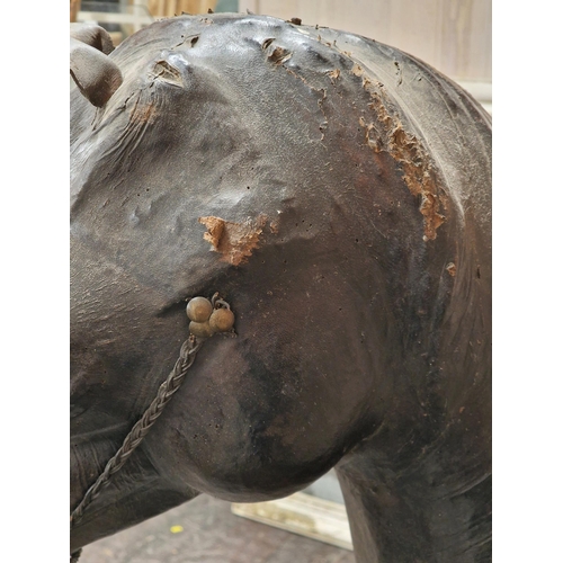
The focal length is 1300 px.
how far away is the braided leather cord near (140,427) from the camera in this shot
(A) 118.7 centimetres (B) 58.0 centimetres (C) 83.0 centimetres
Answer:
C
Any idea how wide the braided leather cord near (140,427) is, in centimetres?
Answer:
0.8 centimetres
